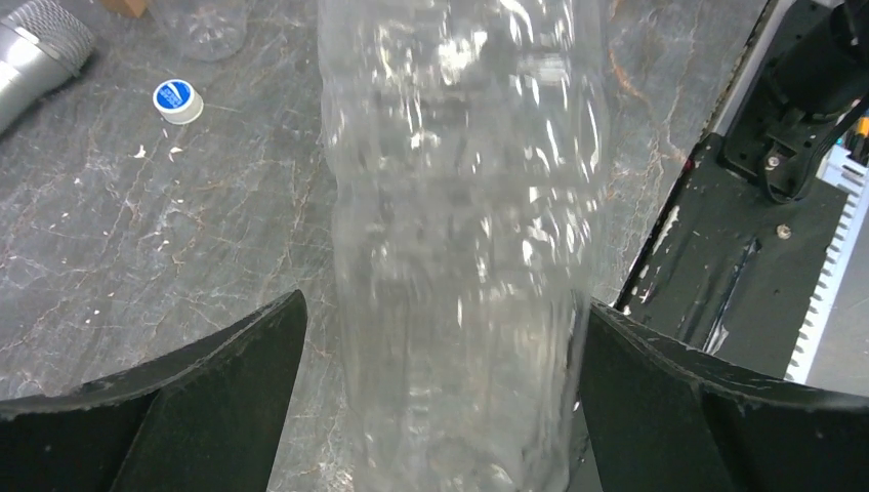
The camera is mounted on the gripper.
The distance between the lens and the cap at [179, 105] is 32 centimetres.
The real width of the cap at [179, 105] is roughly 3 centimetres.
